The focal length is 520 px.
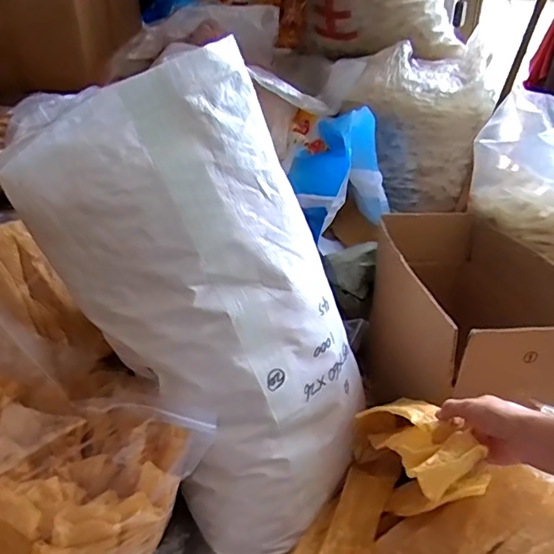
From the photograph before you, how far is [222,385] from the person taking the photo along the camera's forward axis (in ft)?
2.11

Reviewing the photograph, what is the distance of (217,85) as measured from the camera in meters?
0.57

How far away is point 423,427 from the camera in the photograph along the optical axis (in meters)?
0.60

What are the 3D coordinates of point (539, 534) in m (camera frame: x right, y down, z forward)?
(0.322, 0.315, 0.624)

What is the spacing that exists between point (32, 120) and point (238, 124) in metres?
0.27

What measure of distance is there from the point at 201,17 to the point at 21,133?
2.700 feet

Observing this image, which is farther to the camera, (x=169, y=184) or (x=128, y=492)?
(x=128, y=492)

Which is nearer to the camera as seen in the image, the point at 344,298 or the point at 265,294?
the point at 265,294

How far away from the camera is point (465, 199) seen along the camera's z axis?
1193 mm

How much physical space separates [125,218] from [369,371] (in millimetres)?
761

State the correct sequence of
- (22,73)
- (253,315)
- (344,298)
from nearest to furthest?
(253,315), (344,298), (22,73)

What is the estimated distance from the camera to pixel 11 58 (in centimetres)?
147.2

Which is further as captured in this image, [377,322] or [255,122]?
[377,322]

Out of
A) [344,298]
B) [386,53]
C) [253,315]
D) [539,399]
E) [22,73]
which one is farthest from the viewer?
[22,73]

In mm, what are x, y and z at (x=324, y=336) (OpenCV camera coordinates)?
(64, 81, 705)

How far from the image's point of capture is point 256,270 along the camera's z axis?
624 mm

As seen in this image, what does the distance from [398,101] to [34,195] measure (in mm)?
869

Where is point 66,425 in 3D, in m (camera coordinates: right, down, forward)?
(-0.271, 0.192, 0.669)

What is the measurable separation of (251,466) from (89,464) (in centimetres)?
20.6

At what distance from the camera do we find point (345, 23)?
1.34 meters

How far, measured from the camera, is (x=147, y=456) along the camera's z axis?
619 millimetres

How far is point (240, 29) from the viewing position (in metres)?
1.32

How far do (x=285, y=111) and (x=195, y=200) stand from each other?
739 millimetres
